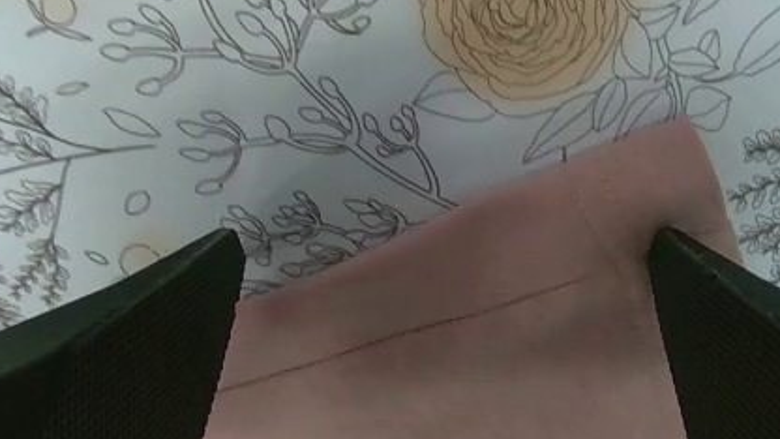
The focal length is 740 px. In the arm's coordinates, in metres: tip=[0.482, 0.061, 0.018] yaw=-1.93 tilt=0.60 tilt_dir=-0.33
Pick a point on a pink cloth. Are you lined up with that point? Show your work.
Pink cloth: at (447, 411)
Going straight down, the gripper lands at: (444, 241)
Error right in the picture ≈ 0.001 m
Error up in the picture ≈ -0.040 m
Picture right, in the arm's axes = (cos(yaw), sin(yaw)) = (cos(-1.93), sin(-1.93)) = (-0.352, -0.936)
Picture up, in the arm's axes = (-sin(yaw), cos(yaw)) = (0.936, -0.352)
Move = error right × picture right + error up × picture up = 0.001 × (-0.352, -0.936) + (-0.040) × (0.936, -0.352) = (-0.038, 0.013) m
Target = tip + move = (0.482, 0.061) + (-0.038, 0.013) = (0.444, 0.074) m
Distance to move = √((-0.038)² + 0.013²) = 0.040 m
Lined up (within 0.02 m)? 0.040 ≥ 0.02, so no
